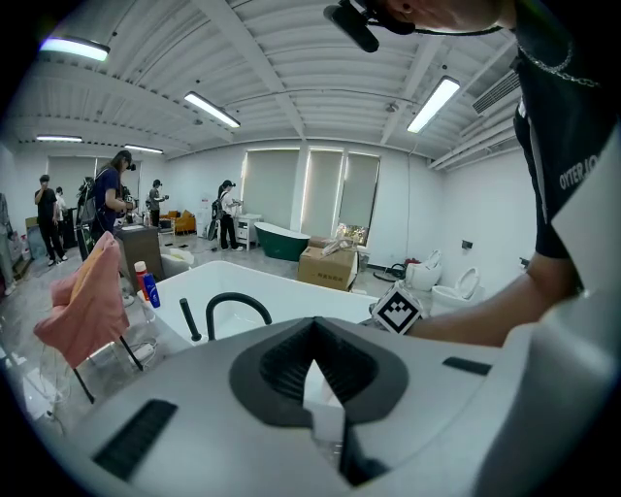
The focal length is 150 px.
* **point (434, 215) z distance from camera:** 2.7 m
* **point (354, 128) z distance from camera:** 2.4 m
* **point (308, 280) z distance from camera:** 2.1 m
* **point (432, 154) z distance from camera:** 2.2 m
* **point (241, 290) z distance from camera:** 1.2 m
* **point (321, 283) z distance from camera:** 2.1 m
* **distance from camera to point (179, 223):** 3.5 m
